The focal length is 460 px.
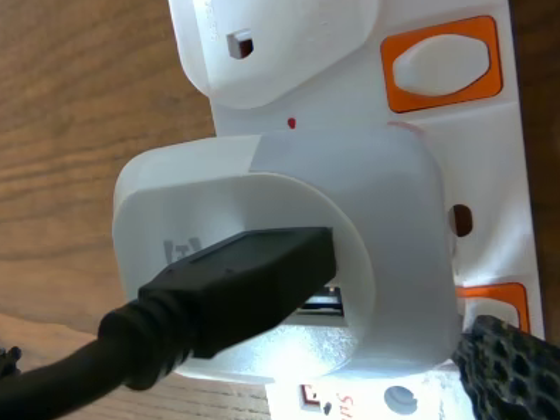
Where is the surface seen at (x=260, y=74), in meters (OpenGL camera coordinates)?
(-0.005, 0.030, -0.102)

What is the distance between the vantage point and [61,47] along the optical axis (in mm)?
163

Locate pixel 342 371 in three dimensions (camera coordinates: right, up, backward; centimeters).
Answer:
(1.1, -2.8, -8.3)

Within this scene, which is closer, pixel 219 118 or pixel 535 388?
pixel 535 388

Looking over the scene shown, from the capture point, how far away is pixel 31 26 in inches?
6.55

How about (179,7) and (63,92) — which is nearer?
(179,7)

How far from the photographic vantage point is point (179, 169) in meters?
0.09

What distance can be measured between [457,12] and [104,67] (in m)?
0.12

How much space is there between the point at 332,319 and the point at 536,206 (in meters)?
0.07

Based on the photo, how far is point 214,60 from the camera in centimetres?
10.6

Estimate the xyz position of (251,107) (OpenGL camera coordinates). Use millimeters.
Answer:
(-7, 24, -106)

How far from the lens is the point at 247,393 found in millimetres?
164

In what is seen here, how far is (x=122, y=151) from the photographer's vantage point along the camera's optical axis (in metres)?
0.16

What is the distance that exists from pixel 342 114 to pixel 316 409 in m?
0.07

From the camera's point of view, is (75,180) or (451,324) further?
(75,180)

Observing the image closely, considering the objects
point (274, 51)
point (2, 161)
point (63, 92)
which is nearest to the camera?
point (274, 51)

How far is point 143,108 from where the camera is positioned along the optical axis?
15.5 cm

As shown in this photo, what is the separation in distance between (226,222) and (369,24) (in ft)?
0.16

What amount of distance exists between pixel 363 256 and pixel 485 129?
0.04 metres

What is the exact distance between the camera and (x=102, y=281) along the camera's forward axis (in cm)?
18.1

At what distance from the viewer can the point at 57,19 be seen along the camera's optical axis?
0.528 ft

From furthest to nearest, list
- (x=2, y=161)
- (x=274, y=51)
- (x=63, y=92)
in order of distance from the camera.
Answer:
(x=2, y=161)
(x=63, y=92)
(x=274, y=51)

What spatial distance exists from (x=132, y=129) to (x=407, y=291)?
0.12 m
